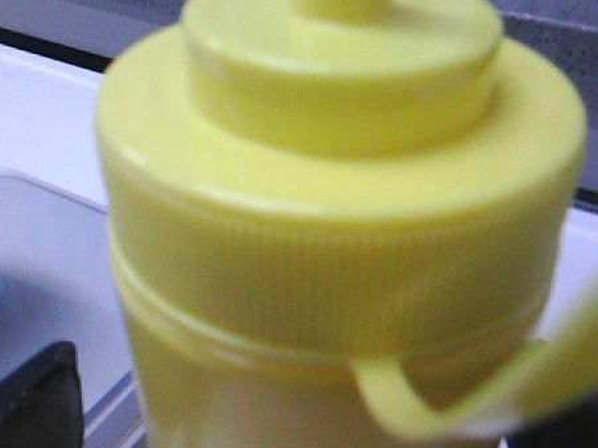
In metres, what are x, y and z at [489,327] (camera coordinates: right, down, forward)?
(0.020, 0.011, 0.068)

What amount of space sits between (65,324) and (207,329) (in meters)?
0.167

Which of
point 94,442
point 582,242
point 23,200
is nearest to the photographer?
point 94,442

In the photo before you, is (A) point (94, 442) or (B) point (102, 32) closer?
(A) point (94, 442)

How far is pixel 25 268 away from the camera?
241 millimetres

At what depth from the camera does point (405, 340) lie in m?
0.064

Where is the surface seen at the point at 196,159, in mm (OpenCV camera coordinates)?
(-10, -7, 65)

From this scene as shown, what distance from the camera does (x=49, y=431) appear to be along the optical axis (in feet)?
0.330

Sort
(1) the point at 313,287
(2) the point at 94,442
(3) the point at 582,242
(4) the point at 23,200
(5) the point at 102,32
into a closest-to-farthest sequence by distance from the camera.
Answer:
(1) the point at 313,287 < (2) the point at 94,442 < (4) the point at 23,200 < (3) the point at 582,242 < (5) the point at 102,32

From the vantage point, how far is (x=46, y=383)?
0.099 metres

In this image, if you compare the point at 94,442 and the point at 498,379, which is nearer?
the point at 498,379

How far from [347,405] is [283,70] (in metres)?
0.035

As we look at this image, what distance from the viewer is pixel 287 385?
0.068 m

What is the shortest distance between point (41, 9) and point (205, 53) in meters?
0.449

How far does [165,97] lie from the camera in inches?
2.96

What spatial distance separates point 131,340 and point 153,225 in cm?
2.7

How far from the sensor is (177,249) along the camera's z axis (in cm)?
6.6

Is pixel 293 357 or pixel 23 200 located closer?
pixel 293 357

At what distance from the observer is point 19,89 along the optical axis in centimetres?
44.2

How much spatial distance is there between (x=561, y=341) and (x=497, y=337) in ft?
0.037

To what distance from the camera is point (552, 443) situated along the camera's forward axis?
0.100 meters

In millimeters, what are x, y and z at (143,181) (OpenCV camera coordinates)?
(-16, -4, 66)

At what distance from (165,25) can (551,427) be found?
370 millimetres
